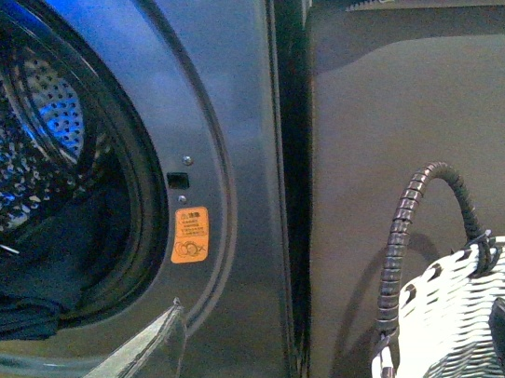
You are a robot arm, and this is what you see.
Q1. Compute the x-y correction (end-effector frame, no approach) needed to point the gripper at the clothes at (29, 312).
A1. Left 0.306 m, down 0.214 m

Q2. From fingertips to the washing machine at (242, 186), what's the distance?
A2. Around 0.229 m

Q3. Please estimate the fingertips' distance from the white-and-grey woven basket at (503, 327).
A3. Around 0.044 m

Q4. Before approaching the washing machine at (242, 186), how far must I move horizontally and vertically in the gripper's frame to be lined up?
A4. Left 0.056 m, down 0.058 m

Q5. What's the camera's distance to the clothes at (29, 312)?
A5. Around 0.406 m

